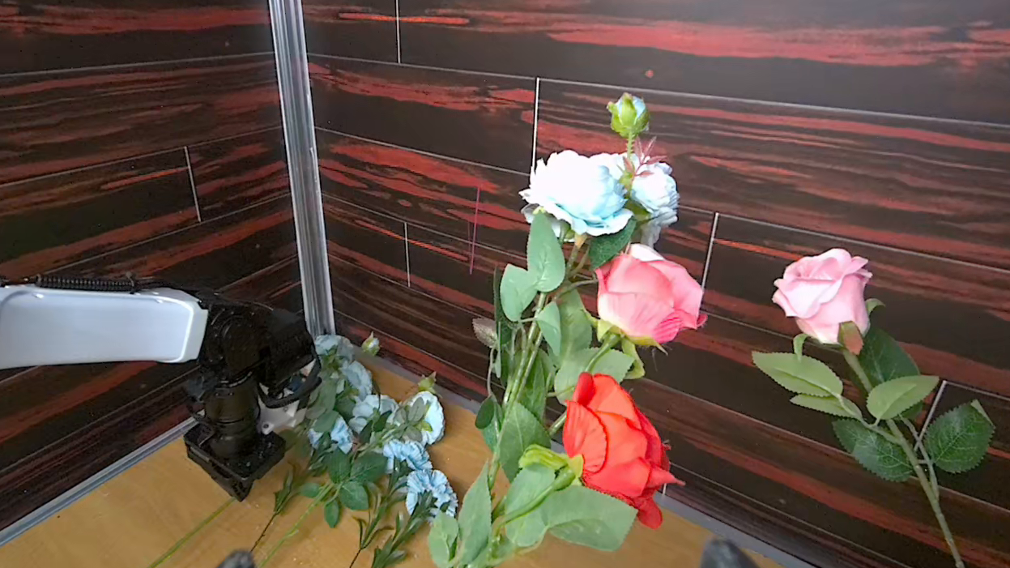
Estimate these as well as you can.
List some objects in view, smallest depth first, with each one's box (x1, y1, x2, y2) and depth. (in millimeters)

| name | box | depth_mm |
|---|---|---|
| red rose | [563, 374, 684, 528] | 304 |
| pink rose | [597, 244, 705, 344] | 328 |
| light blue flower | [520, 151, 633, 236] | 342 |
| pink rose | [773, 248, 871, 344] | 355 |
| light blue flower | [630, 162, 680, 246] | 382 |
| light blue flower | [406, 469, 458, 516] | 699 |
| light blue flower | [381, 439, 433, 474] | 735 |
| light blue flower | [404, 391, 445, 446] | 796 |

